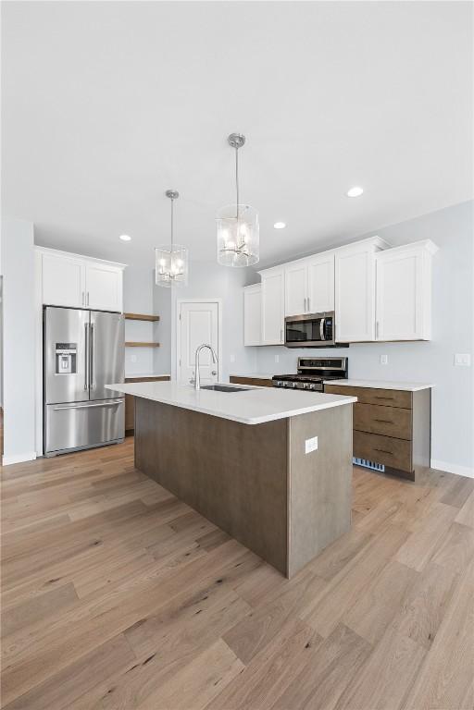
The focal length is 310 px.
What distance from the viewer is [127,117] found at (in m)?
1.98

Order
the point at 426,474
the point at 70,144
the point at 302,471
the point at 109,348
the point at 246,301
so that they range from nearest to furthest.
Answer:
the point at 302,471
the point at 70,144
the point at 426,474
the point at 109,348
the point at 246,301

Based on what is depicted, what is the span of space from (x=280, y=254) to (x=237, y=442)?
11.5ft

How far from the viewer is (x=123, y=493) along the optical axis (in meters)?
2.75

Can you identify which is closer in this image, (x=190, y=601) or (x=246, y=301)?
(x=190, y=601)

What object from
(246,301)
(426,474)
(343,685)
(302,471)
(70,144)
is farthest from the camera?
(246,301)

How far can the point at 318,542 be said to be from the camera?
6.23 feet

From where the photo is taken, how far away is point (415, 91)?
5.88ft

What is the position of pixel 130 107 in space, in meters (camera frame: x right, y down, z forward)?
(-0.65, -1.51, 1.90)

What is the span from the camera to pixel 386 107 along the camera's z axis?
1905mm

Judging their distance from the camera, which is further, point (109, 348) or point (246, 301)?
point (246, 301)

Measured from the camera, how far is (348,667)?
1.22 meters

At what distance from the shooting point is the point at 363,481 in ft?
9.93

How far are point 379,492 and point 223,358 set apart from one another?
9.92 feet

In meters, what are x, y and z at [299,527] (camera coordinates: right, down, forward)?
(0.35, 0.98, 1.77)

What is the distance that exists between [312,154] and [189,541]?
2883mm

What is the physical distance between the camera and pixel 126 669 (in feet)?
3.98

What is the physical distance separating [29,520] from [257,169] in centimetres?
322

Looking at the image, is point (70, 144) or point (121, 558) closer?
point (121, 558)

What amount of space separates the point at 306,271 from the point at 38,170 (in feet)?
10.1

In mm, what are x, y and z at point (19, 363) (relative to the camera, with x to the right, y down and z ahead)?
(-2428, 98, 3492)

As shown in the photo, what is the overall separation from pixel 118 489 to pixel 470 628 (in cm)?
256

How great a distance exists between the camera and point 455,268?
319 cm
